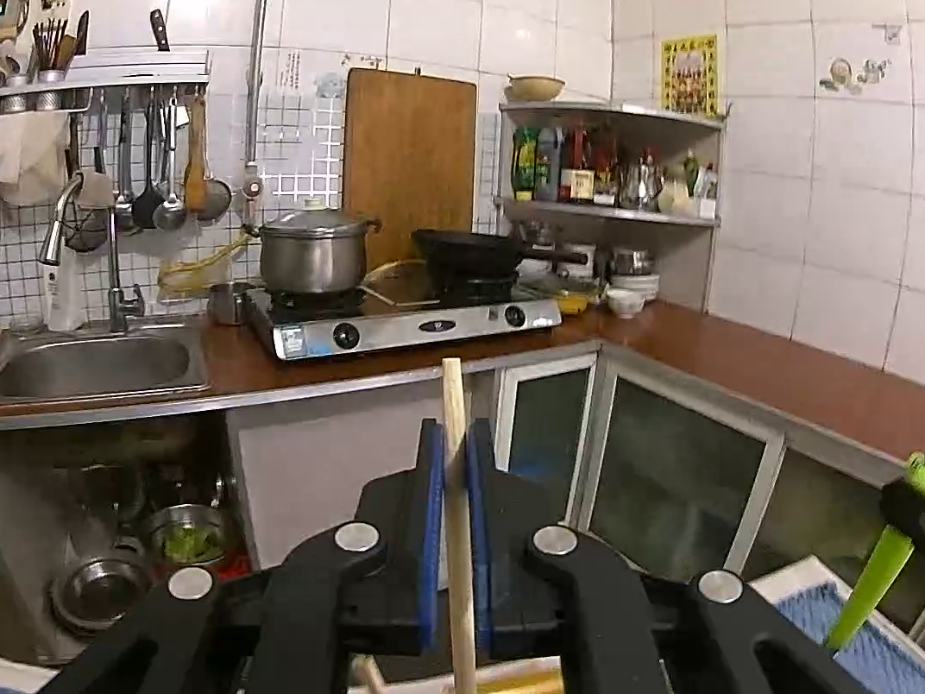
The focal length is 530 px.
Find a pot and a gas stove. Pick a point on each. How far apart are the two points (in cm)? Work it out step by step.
Pot: at (312, 251), depth ≈ 109.8 cm
Gas stove: at (399, 310), depth ≈ 115.2 cm
Gap in the image plane ≈ 21.8 cm
Depth gap = 115.2 - 109.8 = 5.4 cm
Total distance = √(gap in the image plane² + depth gap²) = √(21.8² + 5.4²) = 22.5 cm
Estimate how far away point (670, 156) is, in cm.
166.2
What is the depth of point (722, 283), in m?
1.59
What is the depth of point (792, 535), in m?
0.89
